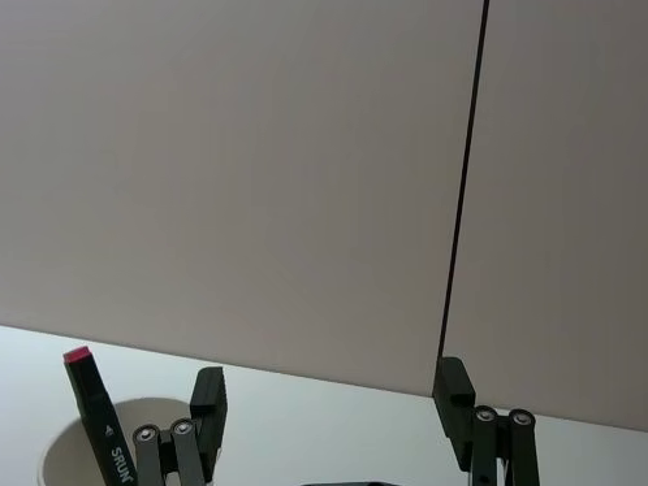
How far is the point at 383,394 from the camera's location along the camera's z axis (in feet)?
1.68

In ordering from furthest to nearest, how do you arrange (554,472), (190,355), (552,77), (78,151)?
(190,355) → (78,151) → (554,472) → (552,77)

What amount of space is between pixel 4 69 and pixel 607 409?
2.150 ft

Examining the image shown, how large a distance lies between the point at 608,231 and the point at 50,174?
0.52 meters

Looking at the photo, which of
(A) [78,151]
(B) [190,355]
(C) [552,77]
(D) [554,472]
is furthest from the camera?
(B) [190,355]

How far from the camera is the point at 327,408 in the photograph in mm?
489

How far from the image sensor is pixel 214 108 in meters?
0.46

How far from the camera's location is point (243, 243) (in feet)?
1.63

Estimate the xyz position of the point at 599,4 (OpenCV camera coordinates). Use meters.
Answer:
(0.203, -0.176, 0.371)

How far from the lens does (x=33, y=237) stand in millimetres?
540

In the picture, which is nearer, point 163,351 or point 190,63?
point 190,63

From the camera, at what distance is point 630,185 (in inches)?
16.11

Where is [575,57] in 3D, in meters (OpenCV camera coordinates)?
(0.192, -0.142, 0.386)

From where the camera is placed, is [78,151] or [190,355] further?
[190,355]

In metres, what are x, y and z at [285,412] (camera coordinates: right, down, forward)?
(-0.036, 0.159, 0.484)

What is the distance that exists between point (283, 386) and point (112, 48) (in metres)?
0.36

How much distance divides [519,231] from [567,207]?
0.04 m

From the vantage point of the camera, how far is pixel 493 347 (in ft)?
1.59

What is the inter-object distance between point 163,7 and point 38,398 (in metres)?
0.37

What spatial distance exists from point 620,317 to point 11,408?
54.7 centimetres

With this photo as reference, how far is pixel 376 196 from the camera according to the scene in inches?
17.98

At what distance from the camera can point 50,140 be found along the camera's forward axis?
497 millimetres

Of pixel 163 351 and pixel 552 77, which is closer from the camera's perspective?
pixel 552 77
